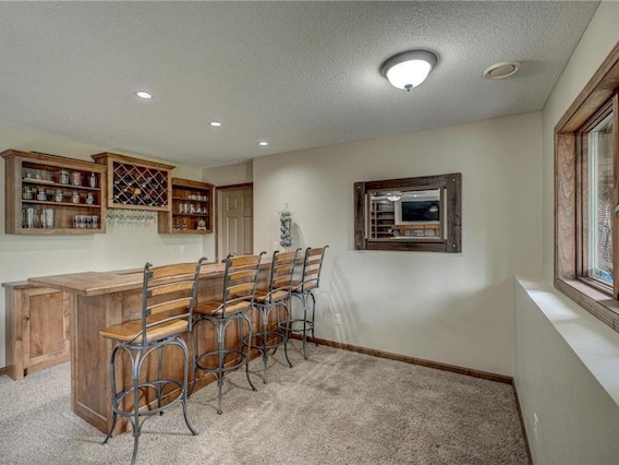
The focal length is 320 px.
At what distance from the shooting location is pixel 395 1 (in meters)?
1.48

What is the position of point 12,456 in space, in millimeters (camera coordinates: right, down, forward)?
(-1825, 1376, 1970)

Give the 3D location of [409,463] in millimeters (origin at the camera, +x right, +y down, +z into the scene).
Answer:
(597, 1382, 1931)

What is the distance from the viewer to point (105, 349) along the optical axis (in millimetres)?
2190

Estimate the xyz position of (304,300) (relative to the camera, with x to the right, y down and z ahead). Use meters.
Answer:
(-0.06, 0.75, 3.56)

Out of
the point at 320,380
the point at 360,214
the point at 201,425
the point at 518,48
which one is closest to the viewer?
the point at 518,48

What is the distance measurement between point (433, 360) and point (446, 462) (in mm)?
1419

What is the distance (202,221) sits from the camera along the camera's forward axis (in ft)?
16.9

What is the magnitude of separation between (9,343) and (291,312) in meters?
2.87

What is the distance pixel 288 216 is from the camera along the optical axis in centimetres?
413

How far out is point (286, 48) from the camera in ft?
6.05

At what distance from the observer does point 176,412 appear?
2441 millimetres

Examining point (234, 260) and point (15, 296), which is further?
point (15, 296)

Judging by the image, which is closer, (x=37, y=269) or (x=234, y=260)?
(x=234, y=260)

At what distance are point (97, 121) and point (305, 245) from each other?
2.54 meters

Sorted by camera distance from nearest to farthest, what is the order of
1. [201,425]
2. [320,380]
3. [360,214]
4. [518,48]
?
[518,48], [201,425], [320,380], [360,214]

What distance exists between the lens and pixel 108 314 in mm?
2186

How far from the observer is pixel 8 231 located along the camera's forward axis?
3.17 meters

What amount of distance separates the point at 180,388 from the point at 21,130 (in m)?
3.08

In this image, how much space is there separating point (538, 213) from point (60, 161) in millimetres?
4719

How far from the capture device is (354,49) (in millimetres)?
1861

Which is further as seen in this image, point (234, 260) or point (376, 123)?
point (376, 123)

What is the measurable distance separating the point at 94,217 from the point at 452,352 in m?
4.23
